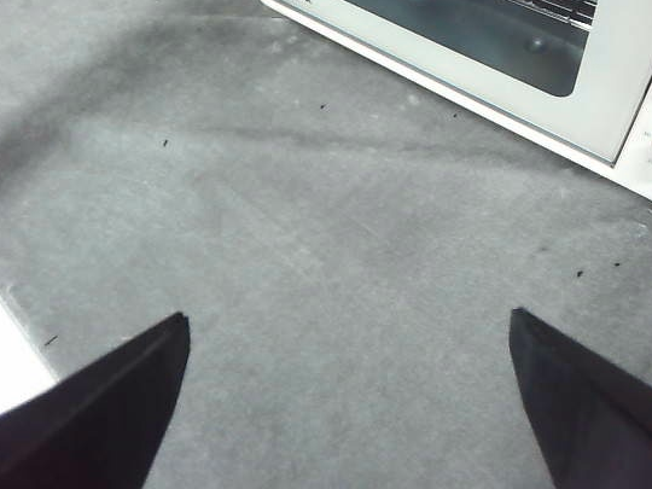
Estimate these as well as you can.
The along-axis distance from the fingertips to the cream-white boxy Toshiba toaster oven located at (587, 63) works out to 0.168 m.
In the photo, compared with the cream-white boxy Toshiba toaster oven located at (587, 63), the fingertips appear lower.
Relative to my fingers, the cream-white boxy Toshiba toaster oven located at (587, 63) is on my right.
